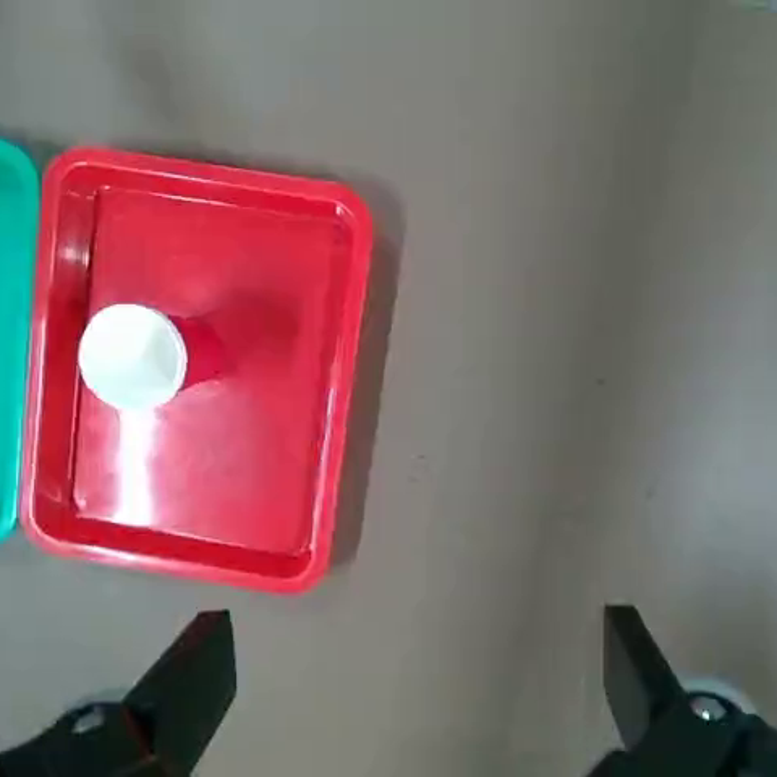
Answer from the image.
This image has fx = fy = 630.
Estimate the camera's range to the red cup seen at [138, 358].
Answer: Approximately 42.0 centimeters.
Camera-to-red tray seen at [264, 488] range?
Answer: Around 53.9 centimeters.
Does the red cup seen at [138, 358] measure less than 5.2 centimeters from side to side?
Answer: no
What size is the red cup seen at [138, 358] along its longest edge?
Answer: It measures roughly 10.8 centimeters.
